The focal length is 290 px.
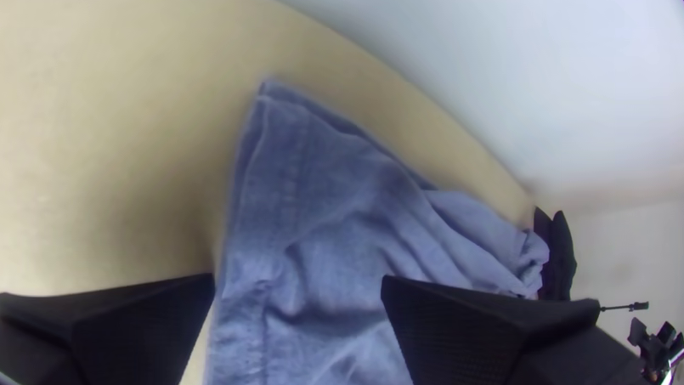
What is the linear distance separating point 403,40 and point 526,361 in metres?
0.385

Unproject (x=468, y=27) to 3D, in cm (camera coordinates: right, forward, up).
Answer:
(17.1, 31.0, 21.1)

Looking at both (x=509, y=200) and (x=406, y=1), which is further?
(x=509, y=200)

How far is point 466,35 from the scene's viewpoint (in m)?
0.323

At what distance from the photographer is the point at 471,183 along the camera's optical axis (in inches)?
12.05

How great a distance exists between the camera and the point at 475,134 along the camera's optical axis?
34.5cm

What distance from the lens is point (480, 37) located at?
32.3 cm

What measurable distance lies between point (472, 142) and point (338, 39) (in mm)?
217

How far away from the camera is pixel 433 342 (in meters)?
0.072

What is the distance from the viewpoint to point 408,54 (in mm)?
366

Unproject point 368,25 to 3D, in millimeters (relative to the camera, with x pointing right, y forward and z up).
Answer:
(40, 325, 209)

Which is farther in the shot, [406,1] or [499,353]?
[406,1]

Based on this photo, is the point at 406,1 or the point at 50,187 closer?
the point at 50,187

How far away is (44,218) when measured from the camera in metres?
0.064

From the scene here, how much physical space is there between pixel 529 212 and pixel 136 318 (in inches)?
27.51

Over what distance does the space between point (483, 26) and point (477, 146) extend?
0.160 m

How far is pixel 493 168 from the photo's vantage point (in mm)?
374
